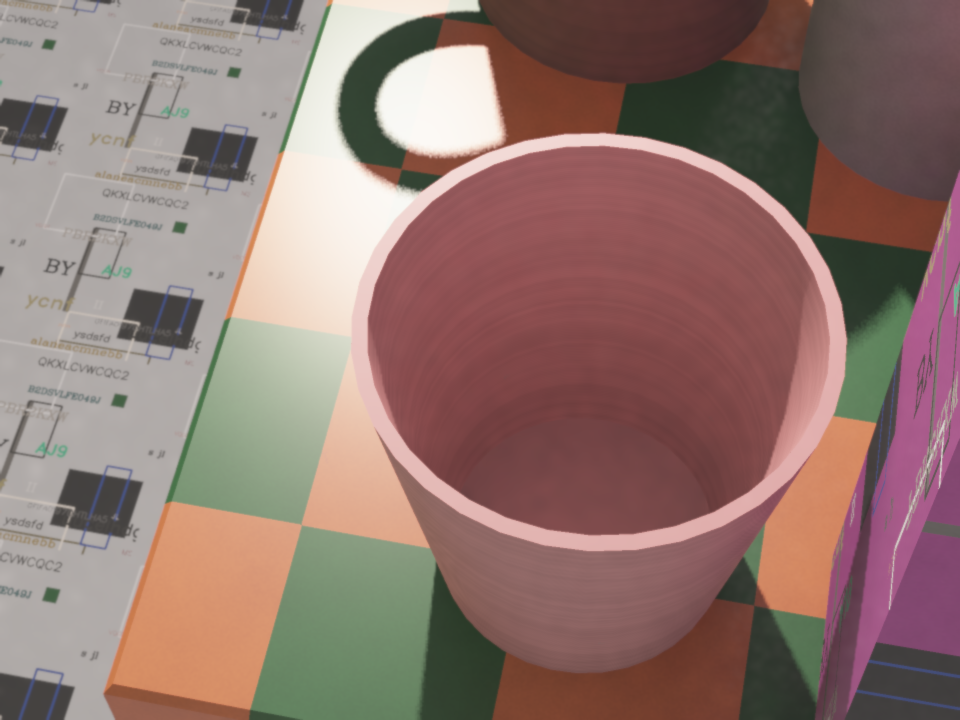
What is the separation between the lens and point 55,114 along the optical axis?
1.60 m

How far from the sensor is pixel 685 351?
411 millimetres

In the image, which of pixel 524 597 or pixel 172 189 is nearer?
pixel 524 597

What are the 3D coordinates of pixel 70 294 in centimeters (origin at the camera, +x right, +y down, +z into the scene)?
(-32.3, -5.2, 150.8)

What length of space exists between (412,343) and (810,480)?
0.11 metres

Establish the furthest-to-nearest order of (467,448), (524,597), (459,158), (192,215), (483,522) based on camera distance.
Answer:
1. (192,215)
2. (459,158)
3. (467,448)
4. (524,597)
5. (483,522)

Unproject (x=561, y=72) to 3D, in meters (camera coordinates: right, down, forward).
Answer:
(0.021, -0.075, 0.500)

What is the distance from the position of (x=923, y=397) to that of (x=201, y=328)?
1219 millimetres

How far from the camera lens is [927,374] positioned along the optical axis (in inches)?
12.01

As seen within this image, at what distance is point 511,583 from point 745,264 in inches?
3.14

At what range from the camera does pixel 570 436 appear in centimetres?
43.7

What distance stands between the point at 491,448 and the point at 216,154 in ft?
3.87

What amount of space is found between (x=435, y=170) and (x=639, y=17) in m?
0.06

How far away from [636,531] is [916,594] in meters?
0.13

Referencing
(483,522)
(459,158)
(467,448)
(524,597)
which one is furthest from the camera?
(459,158)

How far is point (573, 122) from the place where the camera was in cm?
49.1

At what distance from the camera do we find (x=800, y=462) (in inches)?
13.33

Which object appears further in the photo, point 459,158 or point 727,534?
point 459,158

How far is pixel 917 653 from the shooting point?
0.32 m

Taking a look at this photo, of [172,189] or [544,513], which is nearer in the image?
[544,513]

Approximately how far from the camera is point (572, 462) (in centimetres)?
43.4

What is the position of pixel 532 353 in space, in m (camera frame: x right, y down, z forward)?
(0.012, -0.001, 0.420)

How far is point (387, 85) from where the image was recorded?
49.8 cm
